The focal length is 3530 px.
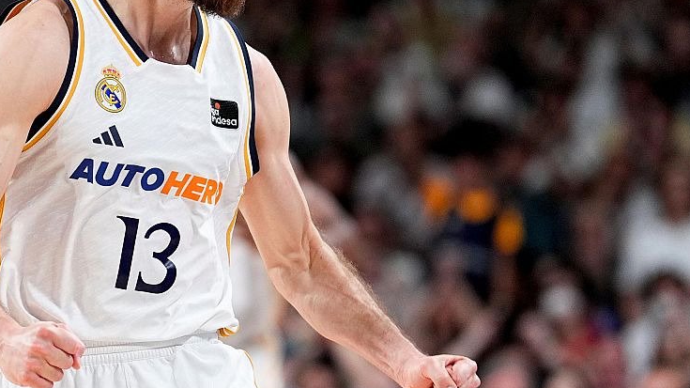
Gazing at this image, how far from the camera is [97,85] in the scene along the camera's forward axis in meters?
8.47

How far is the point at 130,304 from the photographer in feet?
27.9

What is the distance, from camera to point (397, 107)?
28055 mm

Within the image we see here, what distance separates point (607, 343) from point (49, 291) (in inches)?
530

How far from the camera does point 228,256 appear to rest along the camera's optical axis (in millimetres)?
9167

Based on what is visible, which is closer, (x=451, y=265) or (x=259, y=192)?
(x=259, y=192)

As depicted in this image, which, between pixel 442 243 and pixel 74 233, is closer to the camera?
pixel 74 233

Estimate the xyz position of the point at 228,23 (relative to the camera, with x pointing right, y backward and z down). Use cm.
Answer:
(-31, -935, -45)

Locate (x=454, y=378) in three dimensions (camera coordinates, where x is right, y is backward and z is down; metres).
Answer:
(0.26, -8.34, 0.43)

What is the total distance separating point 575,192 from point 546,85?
201 centimetres

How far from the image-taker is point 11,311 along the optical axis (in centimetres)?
849

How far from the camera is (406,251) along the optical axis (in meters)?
25.3

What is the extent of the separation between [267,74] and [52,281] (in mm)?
1066

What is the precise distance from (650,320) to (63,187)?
14.5 m

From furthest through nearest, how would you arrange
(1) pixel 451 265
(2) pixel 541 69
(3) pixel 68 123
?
(2) pixel 541 69, (1) pixel 451 265, (3) pixel 68 123

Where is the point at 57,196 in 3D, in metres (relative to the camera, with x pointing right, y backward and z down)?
(-0.69, -8.49, 0.01)

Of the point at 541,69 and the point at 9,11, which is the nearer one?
the point at 9,11

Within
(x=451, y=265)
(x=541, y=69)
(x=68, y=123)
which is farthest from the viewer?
(x=541, y=69)

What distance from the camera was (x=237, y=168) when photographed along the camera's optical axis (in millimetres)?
8957

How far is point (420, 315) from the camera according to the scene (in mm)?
23363

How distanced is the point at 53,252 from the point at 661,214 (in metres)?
16.8

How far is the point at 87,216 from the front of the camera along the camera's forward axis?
8.47 metres

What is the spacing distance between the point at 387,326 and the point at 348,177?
17.4 m
